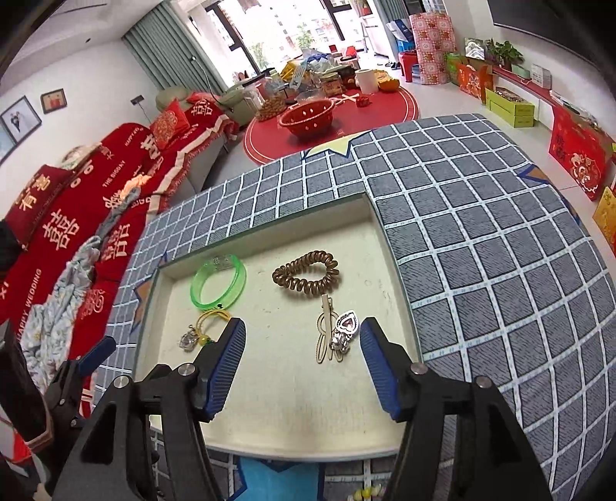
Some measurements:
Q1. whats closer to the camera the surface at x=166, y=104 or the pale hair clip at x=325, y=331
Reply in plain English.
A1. Of the two, the surface at x=166, y=104 and the pale hair clip at x=325, y=331, the one nearest the camera is the pale hair clip at x=325, y=331.

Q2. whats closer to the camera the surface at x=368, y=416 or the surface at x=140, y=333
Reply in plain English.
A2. Of the two, the surface at x=368, y=416 and the surface at x=140, y=333, the one nearest the camera is the surface at x=368, y=416.

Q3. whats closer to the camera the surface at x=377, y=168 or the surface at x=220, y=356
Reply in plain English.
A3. Of the two, the surface at x=377, y=168 and the surface at x=220, y=356, the one nearest the camera is the surface at x=220, y=356.

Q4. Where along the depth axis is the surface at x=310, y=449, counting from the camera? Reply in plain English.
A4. The camera is separated from the surface at x=310, y=449 by 13.7 cm.

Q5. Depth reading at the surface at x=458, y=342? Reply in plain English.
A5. Seen from the camera, the surface at x=458, y=342 lies at a depth of 13.9 cm.

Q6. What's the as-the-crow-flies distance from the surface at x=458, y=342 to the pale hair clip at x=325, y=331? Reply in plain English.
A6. Going straight from the surface at x=458, y=342 to the pale hair clip at x=325, y=331 covers 10.7 cm.

